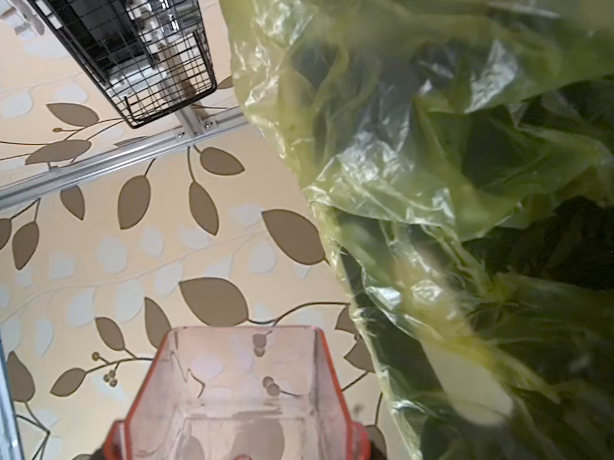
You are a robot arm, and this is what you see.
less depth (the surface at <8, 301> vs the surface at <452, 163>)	The surface at <452, 163>.
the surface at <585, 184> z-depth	183 mm.
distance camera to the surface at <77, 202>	898 mm.
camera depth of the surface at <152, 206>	889 mm.
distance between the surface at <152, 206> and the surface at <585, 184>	836 mm.
